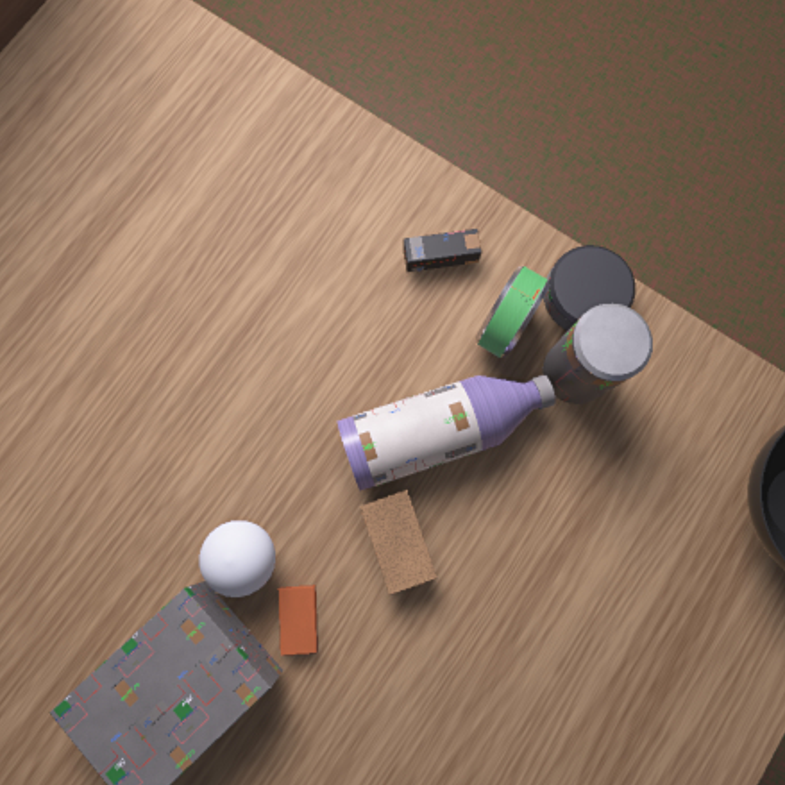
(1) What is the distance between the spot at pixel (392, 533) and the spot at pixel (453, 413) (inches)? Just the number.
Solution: 5
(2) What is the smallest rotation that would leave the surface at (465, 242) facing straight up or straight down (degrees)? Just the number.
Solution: 0
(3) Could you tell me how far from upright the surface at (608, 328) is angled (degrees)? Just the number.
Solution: 90
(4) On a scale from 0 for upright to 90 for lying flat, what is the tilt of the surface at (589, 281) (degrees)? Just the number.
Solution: 90
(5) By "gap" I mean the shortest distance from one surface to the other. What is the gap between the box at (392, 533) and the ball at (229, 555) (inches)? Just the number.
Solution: 3
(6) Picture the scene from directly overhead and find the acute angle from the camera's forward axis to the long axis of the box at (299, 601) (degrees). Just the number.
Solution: 4
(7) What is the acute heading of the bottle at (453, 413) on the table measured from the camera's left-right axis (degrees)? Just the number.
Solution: 18
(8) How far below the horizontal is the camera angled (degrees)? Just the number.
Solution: 79
